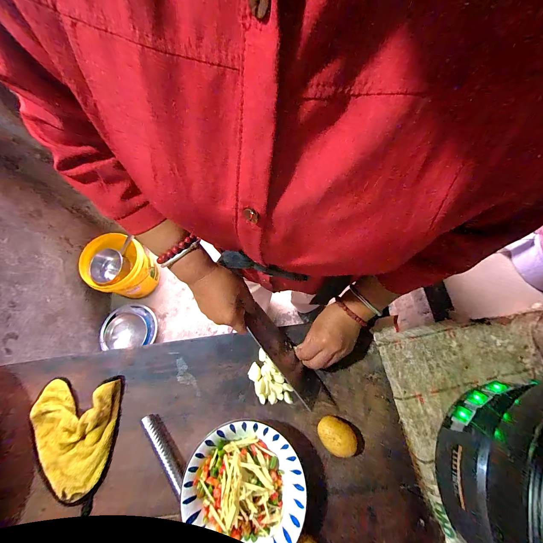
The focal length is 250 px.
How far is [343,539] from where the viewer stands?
0.373 m

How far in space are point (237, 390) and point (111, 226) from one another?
3.777 feet

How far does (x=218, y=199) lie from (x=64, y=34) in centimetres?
11.9

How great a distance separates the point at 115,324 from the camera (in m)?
1.170

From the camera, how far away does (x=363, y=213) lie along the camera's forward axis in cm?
16.3

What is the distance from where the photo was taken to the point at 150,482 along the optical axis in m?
0.414

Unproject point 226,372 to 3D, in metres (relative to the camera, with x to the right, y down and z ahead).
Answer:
(-0.084, 0.190, 0.467)

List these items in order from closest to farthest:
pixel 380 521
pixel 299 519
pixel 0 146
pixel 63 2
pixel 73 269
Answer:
1. pixel 63 2
2. pixel 299 519
3. pixel 380 521
4. pixel 0 146
5. pixel 73 269

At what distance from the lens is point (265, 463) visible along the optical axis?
0.388m

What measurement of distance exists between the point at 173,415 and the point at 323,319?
0.315 meters

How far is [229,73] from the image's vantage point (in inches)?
5.03

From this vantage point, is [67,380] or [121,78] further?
[67,380]

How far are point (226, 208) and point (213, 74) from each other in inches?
3.10

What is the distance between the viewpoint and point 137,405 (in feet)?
1.454

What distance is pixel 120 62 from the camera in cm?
13.9

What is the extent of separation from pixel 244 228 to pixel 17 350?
1.040m

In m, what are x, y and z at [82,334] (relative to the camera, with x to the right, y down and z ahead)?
(-0.805, 0.268, 1.059)

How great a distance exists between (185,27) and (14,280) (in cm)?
108.1

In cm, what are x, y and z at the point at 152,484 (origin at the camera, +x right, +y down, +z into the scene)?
(-19.7, 35.3, 41.3)

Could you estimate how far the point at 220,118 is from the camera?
5.70 inches

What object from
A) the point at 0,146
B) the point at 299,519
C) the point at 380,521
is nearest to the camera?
the point at 299,519

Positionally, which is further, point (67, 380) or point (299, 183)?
point (67, 380)

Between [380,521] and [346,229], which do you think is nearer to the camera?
[346,229]
